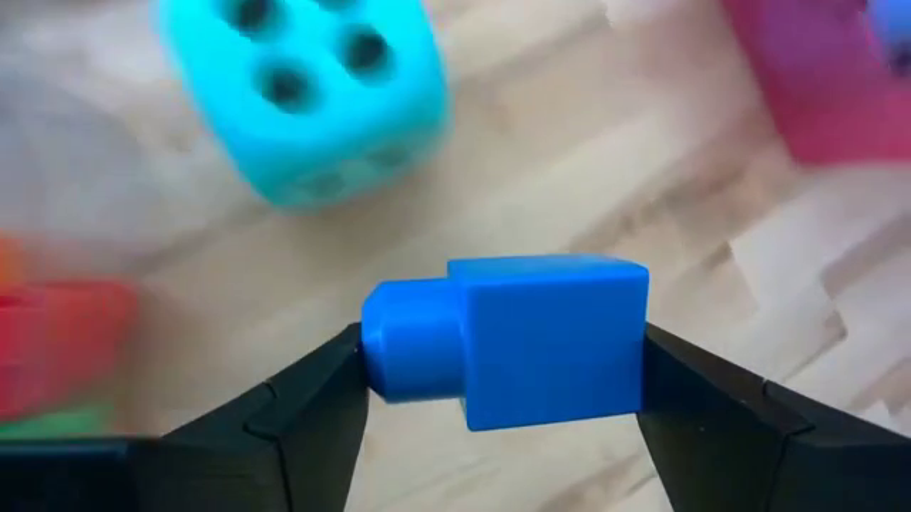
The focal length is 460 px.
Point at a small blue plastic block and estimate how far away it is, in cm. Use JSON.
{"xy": [510, 334], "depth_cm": 9.0}
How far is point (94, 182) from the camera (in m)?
0.206
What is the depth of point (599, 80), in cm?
24.9
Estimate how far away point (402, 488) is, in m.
0.225
